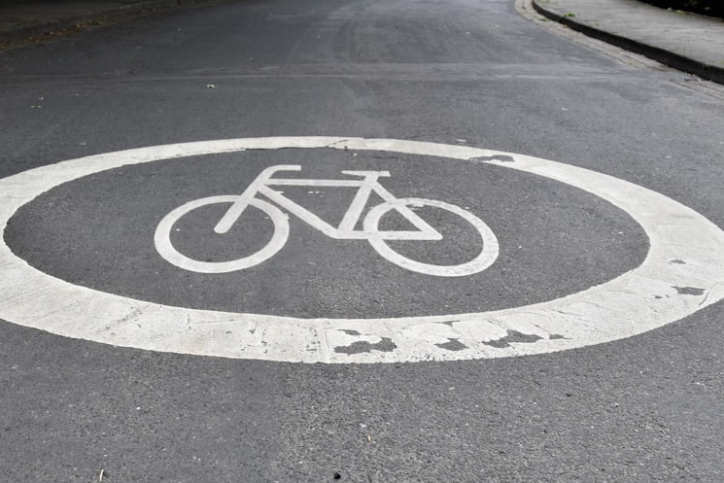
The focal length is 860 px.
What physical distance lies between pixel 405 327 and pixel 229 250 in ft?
3.98

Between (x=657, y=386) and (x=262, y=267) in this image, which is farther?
(x=262, y=267)

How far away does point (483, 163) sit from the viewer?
6.34 meters

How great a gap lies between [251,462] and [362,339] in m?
0.96

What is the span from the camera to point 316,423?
289 centimetres

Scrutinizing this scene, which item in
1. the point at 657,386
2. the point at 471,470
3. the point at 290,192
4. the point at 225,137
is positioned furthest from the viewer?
the point at 225,137

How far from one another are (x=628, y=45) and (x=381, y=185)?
9562mm

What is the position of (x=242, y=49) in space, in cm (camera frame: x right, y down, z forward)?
(-176, -283, 1251)

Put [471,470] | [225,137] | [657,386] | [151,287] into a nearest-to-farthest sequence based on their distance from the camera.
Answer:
[471,470] < [657,386] < [151,287] < [225,137]

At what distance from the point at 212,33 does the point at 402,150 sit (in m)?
8.85

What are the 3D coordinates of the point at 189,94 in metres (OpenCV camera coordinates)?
(-1.79, -1.52, 8.81)

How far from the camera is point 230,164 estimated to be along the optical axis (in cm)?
603

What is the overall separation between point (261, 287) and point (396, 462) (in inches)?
58.6

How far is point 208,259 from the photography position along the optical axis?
14.1 ft

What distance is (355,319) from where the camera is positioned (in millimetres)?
3704

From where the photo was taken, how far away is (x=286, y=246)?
4.54 m

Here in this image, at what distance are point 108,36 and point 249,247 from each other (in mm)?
10660

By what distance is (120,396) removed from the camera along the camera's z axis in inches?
118

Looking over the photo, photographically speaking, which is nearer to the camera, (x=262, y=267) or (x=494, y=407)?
(x=494, y=407)

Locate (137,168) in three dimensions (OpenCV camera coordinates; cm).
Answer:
(-156, -51, 589)

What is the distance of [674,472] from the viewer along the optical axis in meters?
2.73

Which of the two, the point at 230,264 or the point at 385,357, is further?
the point at 230,264

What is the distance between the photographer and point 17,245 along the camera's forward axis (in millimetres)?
4413
